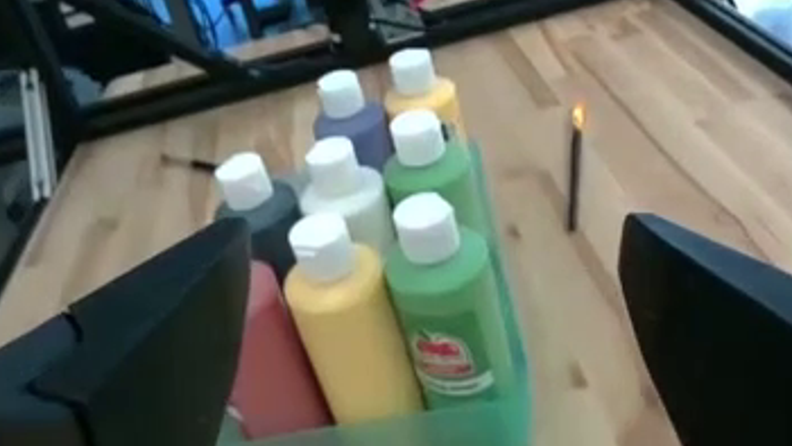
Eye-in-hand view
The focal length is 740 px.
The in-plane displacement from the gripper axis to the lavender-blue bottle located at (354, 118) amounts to 1.2 inches to the left and 4.2 inches down.
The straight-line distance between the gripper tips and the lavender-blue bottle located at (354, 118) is 14.5 inches.
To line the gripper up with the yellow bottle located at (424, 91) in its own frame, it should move 0.6 inches to the right and 3.6 inches down.
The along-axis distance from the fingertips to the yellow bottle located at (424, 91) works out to 14.2 inches.
